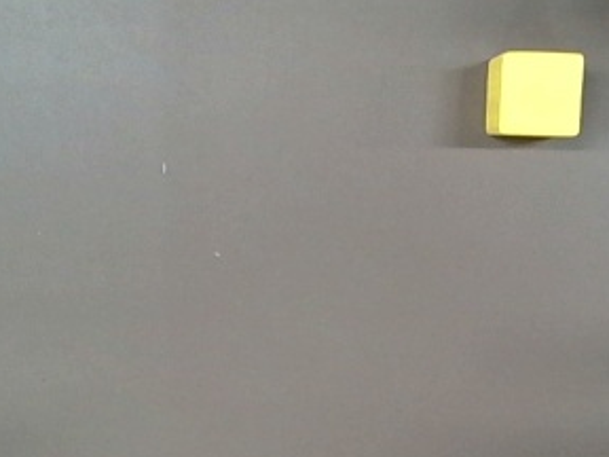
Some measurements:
1. Find which of pixel (x=271, y=390) and the block located at (x=536, y=92) lies farther from the camera.
Of the two, pixel (x=271, y=390) and the block located at (x=536, y=92), the farther is pixel (x=271, y=390).
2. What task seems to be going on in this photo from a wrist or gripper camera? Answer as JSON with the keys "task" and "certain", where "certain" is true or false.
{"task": "possibly picking up or moving the yellow block", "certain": false}
3. camera to pixel (x=462, y=428) distance pls
Give it in millimeters.
As far as I can tell, pixel (x=462, y=428) is 571mm from the camera.
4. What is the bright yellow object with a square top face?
It is a plain yellow block shaped like a cube.
5. What distance separates pixel (x=565, y=316) from pixel (x=271, y=390) (millimeters)?
Straight-line distance, pixel (x=565, y=316) to pixel (x=271, y=390): 213mm.
6. In three-dimensional space, how far apart are the block located at (x=536, y=92) and pixel (x=436, y=257) (millimeters)?
From the block located at (x=536, y=92) to pixel (x=436, y=257) it is 129mm.
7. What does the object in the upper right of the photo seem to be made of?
Painted wood or plastic
